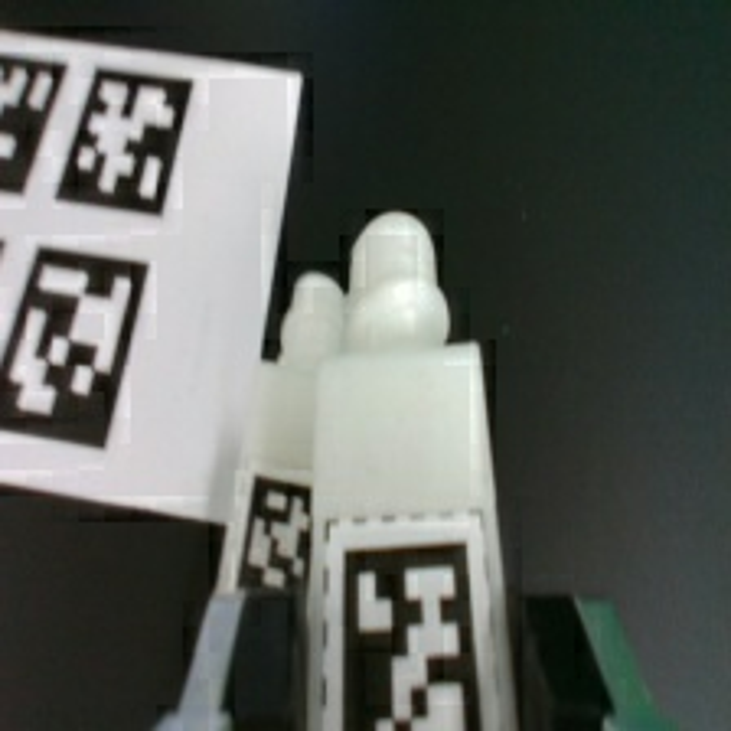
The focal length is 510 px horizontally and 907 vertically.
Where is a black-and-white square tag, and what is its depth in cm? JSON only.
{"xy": [66, 347], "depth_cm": 19.5}
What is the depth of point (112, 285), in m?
0.204
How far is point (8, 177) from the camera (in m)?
0.220
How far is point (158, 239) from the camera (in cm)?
21.2
